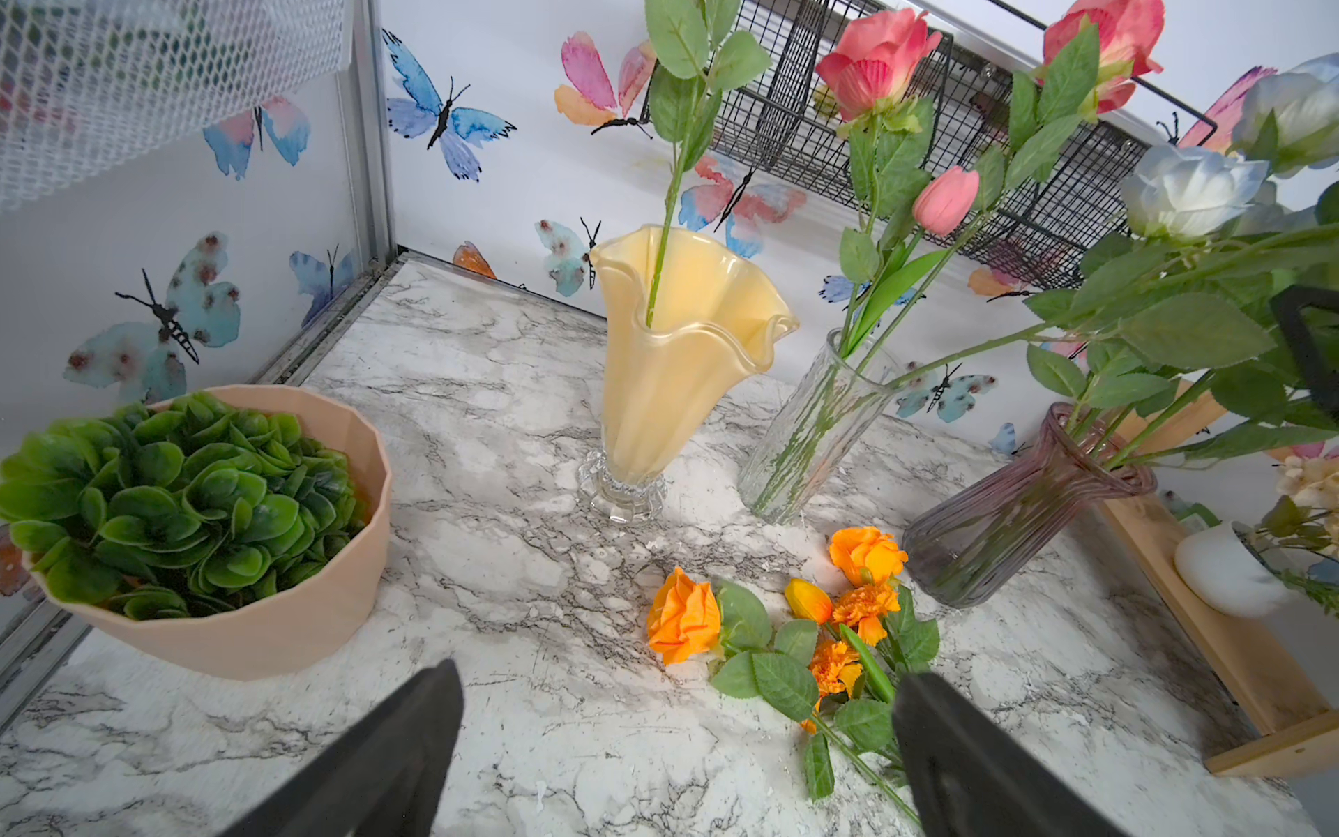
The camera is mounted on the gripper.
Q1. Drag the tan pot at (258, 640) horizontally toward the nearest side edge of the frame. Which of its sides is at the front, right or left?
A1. Left

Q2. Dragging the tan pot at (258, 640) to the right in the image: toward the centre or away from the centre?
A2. Toward the centre

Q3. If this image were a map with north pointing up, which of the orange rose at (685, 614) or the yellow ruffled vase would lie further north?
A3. The yellow ruffled vase

